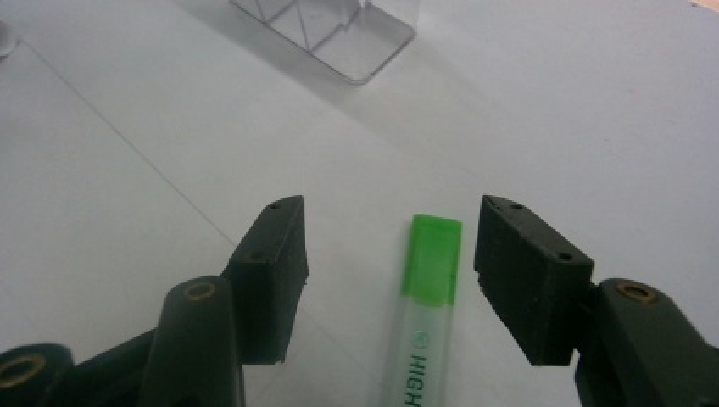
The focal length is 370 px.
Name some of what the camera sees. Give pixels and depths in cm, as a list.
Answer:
- highlighter (429,312): 15.7 cm
- white worktop (128,170): 20.9 cm

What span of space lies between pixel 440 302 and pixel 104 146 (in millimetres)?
208

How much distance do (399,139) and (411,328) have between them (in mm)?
101

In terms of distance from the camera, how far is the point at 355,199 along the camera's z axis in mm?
194

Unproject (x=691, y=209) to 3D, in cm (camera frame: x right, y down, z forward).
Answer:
(16.5, 0.3, 18.2)

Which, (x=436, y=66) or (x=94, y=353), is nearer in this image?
(x=94, y=353)

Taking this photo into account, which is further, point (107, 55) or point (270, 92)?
point (107, 55)

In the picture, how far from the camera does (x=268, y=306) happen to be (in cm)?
7.2

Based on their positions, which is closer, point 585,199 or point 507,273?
point 507,273

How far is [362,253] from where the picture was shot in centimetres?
18.2

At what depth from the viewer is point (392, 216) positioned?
18.9cm

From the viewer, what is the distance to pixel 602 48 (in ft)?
0.731

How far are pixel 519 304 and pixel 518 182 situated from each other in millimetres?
128

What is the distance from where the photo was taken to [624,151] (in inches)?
7.70

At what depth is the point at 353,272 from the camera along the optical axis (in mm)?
179

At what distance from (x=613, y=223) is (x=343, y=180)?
0.450ft

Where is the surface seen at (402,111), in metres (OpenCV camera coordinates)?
(0.025, -0.053, 0.213)

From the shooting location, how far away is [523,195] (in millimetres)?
189
